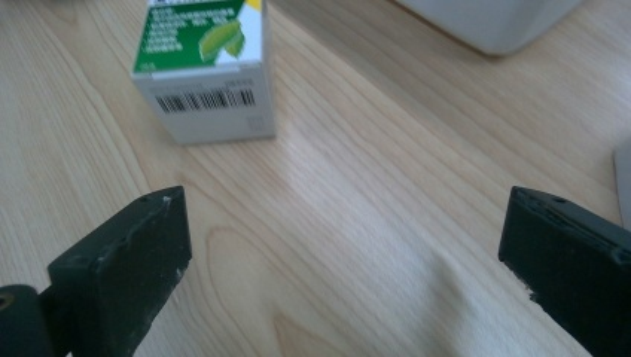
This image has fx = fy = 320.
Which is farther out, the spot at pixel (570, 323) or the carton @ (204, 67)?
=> the carton @ (204, 67)
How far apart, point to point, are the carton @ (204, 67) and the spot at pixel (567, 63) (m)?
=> 0.177 meters
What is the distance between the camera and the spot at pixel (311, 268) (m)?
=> 0.122 meters
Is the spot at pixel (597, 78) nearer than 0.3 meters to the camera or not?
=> yes
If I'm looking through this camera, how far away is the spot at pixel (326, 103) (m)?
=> 0.159 meters
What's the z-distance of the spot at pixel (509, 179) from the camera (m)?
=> 0.135 meters
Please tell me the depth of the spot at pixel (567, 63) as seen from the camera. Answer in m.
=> 0.164 meters
